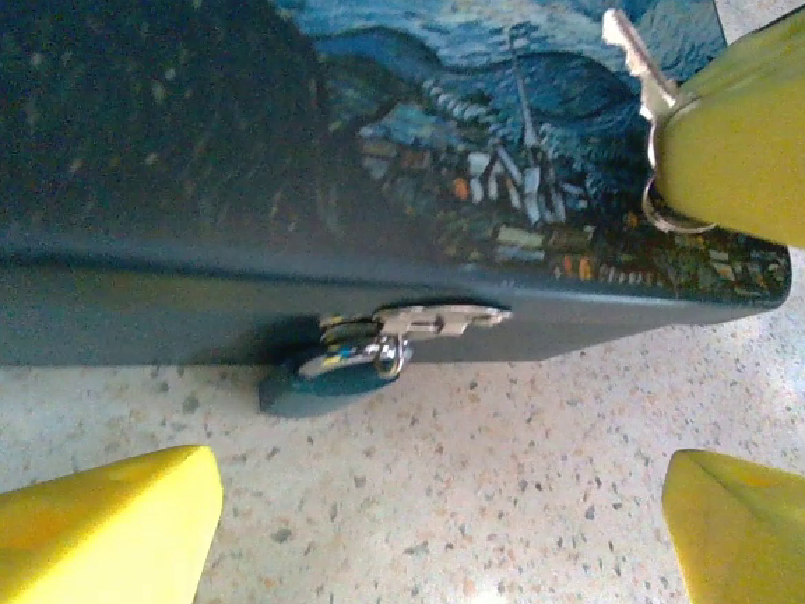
With x counting up from the image's left edge, would assigning the key near 631,58's x to the silver hasp near 440,319 by mistake give an x that is too large or too small? too large
Is a leftward sweep from the image centre the one that risks meeting the dark blue tin near 155,126? yes
A person stands in front of the camera, facing it. Which of their hands, right or left, is nearer to the dark blue tin near 155,126? right
